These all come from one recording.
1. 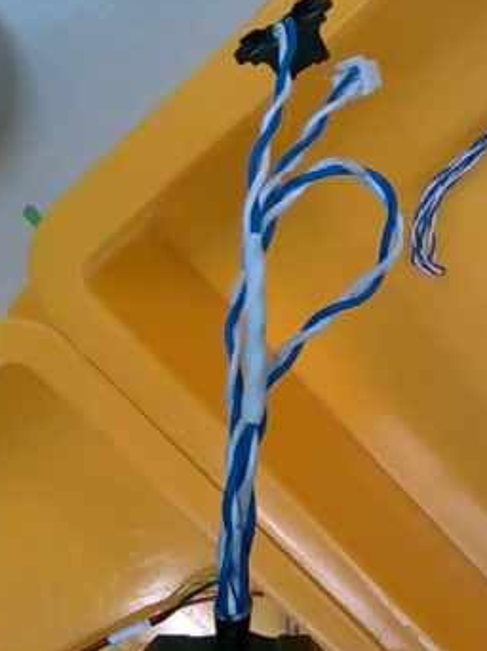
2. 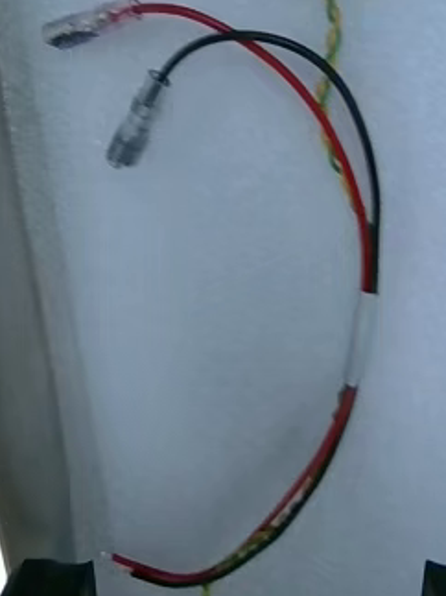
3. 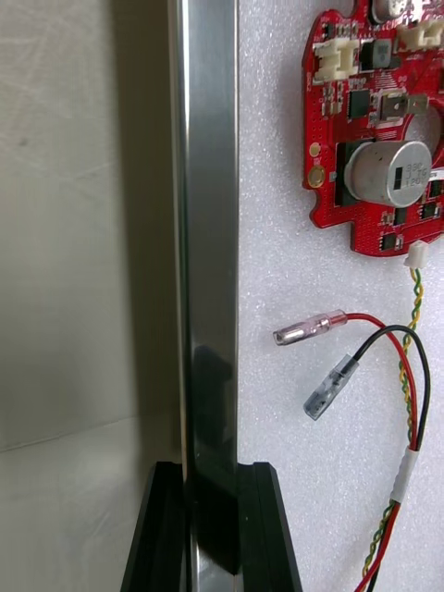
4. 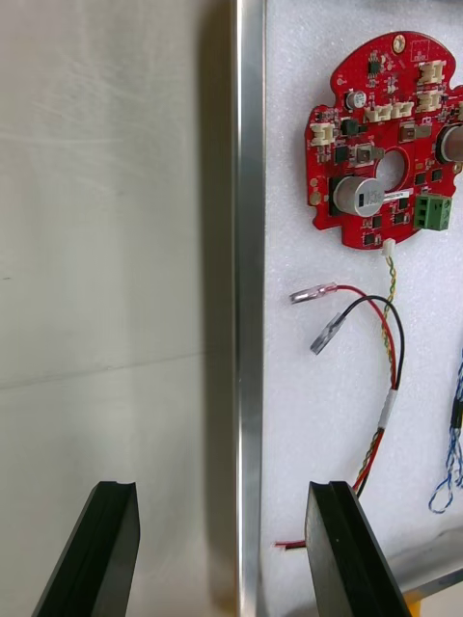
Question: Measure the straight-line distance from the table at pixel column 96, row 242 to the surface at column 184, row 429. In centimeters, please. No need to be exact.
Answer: 10 cm

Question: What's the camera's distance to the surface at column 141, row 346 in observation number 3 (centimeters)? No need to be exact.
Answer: 10 cm

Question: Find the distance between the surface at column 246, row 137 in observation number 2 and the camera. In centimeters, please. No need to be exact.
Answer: 16 cm

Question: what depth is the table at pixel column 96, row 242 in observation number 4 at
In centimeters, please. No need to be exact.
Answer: 15 cm

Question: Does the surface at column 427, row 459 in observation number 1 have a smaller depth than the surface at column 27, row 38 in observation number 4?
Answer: no

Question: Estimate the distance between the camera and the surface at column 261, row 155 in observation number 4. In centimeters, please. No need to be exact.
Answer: 16 cm

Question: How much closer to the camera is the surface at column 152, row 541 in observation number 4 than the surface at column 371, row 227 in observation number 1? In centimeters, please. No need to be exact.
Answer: 6 cm

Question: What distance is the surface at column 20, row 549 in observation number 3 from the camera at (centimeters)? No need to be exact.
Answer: 10 cm

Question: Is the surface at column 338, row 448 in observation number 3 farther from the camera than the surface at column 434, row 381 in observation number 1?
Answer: no

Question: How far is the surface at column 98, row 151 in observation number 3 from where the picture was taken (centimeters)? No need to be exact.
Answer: 9 cm

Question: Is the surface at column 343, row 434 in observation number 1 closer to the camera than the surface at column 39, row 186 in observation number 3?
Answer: no

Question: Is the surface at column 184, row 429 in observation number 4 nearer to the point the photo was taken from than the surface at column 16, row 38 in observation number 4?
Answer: no

